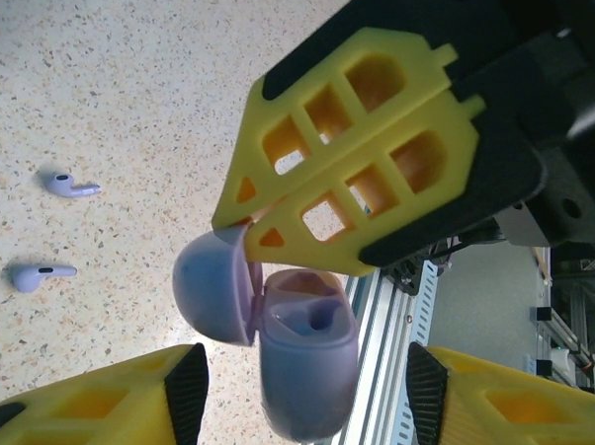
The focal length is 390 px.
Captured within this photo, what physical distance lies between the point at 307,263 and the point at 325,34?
0.050 meters

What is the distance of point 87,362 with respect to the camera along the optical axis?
244 millimetres

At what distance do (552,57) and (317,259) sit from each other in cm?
5.9

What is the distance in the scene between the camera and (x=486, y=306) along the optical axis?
2.085 ft

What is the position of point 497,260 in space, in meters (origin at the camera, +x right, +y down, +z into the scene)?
(0.369, 0.071, 0.701)

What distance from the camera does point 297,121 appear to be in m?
0.084

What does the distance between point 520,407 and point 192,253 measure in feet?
0.222

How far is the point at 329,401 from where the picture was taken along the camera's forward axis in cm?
7.2

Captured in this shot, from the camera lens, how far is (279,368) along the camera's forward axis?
71 millimetres

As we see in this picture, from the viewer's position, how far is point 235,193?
92mm

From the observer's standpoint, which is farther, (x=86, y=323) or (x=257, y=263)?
(x=86, y=323)

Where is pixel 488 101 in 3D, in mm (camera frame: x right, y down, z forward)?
(36, -23, 71)

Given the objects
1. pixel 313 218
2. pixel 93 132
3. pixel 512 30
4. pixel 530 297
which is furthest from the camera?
pixel 530 297

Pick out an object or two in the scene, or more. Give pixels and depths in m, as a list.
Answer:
- aluminium rail (382, 314): 0.447 m
- lavender charging case (307, 373): 0.070 m

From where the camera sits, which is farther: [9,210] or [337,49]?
[9,210]

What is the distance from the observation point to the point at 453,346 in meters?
0.541

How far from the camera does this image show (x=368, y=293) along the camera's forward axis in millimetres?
438

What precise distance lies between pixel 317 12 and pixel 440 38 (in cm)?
46.2
